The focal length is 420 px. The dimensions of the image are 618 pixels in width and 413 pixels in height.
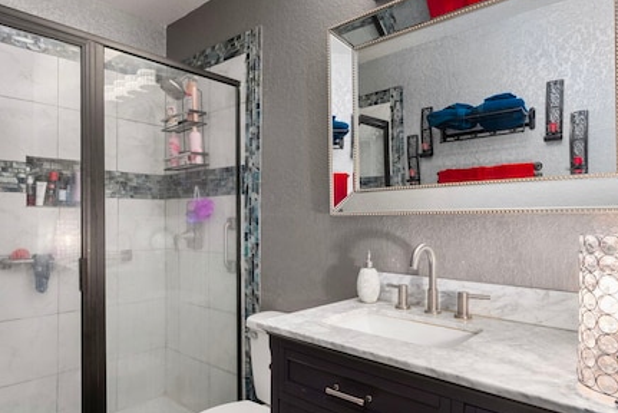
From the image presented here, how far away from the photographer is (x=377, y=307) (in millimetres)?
1558

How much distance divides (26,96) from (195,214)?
866mm

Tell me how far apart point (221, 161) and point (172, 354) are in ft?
3.31

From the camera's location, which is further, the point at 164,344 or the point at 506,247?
the point at 164,344

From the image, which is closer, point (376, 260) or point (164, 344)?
point (376, 260)

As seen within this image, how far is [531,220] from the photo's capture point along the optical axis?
1334 mm

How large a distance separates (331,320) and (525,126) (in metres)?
0.86

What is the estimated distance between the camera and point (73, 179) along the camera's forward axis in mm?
1696

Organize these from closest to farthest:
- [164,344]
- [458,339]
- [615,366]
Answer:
[615,366], [458,339], [164,344]

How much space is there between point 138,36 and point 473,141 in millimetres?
2153

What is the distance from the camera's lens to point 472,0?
1.45 meters

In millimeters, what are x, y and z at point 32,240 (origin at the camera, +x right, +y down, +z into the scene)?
(-1097, 135, 1641)

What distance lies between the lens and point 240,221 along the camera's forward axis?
87.6 inches

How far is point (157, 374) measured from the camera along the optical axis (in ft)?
6.44

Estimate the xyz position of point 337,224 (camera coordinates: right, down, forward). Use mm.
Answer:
(120, 79, 1816)

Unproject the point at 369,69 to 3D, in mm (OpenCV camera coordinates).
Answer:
(238, -543, 1724)

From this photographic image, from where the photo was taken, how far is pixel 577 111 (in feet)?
4.10

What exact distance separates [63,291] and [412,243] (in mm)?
1399

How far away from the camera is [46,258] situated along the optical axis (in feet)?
5.44

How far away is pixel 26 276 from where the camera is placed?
1.63m

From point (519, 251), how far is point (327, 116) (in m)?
0.93

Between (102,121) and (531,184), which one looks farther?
(102,121)

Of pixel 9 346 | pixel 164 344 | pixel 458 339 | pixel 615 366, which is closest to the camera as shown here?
pixel 615 366
